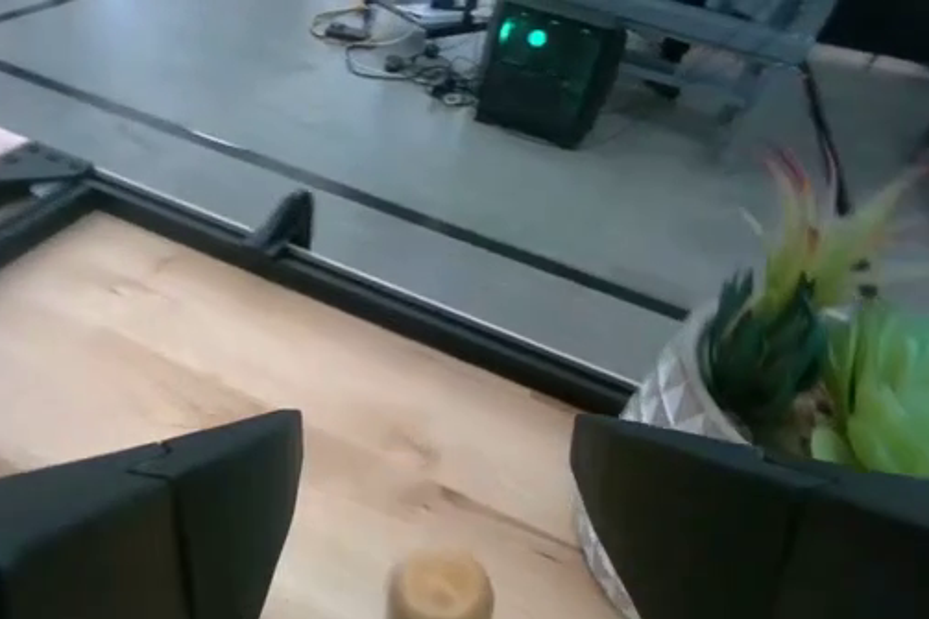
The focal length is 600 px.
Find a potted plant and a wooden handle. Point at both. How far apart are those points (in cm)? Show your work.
Potted plant: at (826, 425), depth ≈ 20.1 cm
Wooden handle: at (438, 606), depth ≈ 10.1 cm
Difference across the image ≈ 14.1 cm
Depth difference = 20.1 - 10.1 = 10.0 cm
Straight-line distance = √(difference across the image² + depth difference²) = √(14.1² + 10.0²) = 17.3 cm
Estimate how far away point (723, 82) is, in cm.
293.9
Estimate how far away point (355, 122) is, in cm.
243.2
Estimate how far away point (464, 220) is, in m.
2.043
